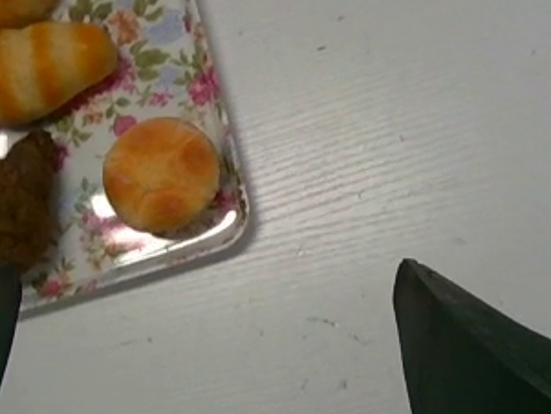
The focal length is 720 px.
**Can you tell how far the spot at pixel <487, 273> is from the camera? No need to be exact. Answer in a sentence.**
By my estimate, the spot at pixel <487, 273> is 40 centimeters from the camera.

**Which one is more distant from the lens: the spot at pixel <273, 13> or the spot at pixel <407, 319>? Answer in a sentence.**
Between the spot at pixel <407, 319> and the spot at pixel <273, 13>, the one that lies farther from the camera is the spot at pixel <273, 13>.

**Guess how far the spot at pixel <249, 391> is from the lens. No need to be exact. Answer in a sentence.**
The camera sees the spot at pixel <249, 391> at a depth of 41 centimeters.

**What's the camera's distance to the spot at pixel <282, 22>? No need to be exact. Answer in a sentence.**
The scene depth at the spot at pixel <282, 22> is 44 centimeters.

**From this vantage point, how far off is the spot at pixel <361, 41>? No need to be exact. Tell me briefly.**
The depth of the spot at pixel <361, 41> is 43 centimeters.

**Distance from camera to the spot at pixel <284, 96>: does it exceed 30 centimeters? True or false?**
True

